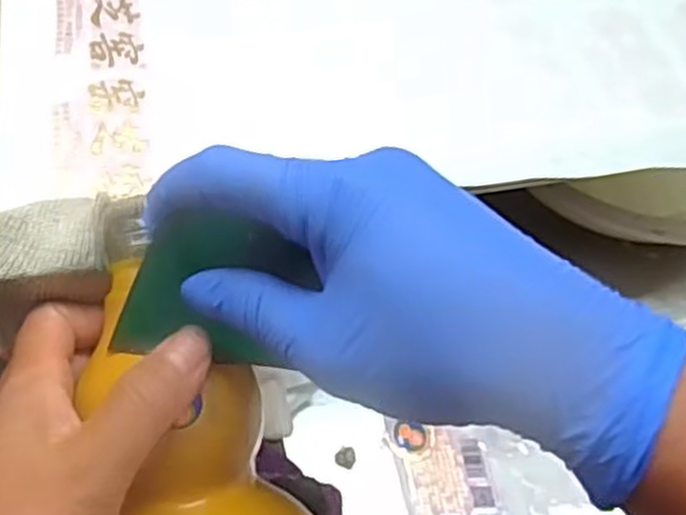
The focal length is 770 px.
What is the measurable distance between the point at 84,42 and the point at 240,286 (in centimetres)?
17.9

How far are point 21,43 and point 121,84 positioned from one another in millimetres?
57

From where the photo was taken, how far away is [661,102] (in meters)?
0.410

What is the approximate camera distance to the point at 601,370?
210mm

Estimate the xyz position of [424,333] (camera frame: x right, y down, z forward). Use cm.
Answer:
(1.9, 1.9, 21.7)

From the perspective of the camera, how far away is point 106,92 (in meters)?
0.342

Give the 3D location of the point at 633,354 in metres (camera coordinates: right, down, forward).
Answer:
(0.068, 0.022, 0.214)

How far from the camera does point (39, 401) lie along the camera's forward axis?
248mm

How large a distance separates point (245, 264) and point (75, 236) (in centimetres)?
7.4

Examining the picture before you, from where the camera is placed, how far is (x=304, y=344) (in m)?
0.231

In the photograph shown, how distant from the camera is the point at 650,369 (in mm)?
214

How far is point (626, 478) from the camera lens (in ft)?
0.701

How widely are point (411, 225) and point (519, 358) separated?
1.66 inches

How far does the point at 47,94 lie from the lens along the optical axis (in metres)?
0.336

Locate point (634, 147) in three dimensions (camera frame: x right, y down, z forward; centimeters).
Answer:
(13.3, -5.5, 39.6)

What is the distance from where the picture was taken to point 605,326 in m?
0.217
